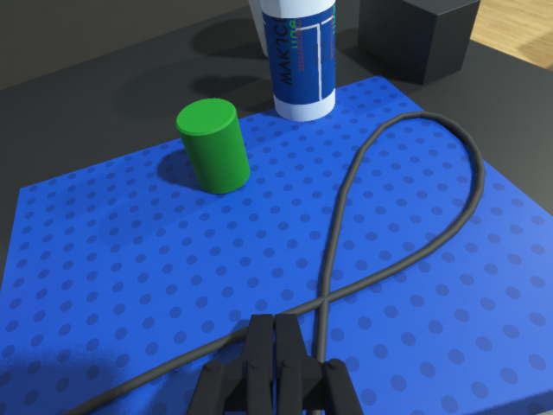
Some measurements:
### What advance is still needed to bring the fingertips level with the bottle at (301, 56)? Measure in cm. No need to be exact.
About 9 centimetres, forward only.

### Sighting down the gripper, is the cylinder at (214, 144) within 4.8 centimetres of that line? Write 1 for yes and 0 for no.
0

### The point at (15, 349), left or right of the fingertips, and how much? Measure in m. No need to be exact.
Should be 0.13 metres left.

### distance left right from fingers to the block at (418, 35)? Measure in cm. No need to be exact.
That's 11 centimetres right.

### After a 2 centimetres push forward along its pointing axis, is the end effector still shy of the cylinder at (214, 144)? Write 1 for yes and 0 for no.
1

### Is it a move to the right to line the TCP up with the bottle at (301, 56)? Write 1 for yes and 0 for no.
1

